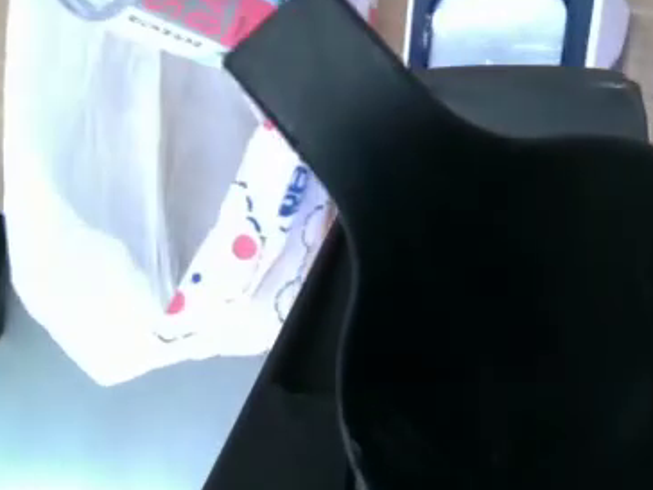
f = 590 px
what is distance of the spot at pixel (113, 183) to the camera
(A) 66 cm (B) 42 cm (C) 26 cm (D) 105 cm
(B)

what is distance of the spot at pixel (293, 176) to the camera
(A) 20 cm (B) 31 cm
(B)

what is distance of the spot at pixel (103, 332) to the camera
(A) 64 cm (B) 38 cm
(B)

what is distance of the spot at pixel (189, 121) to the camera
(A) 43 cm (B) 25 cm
(A)

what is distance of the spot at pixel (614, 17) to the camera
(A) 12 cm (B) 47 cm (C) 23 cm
(C)

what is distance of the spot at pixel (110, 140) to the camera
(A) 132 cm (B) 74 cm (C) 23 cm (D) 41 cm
(D)

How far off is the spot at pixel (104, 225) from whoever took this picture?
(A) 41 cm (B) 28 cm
(A)

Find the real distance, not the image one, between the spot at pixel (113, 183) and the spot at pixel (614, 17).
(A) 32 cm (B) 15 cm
(A)

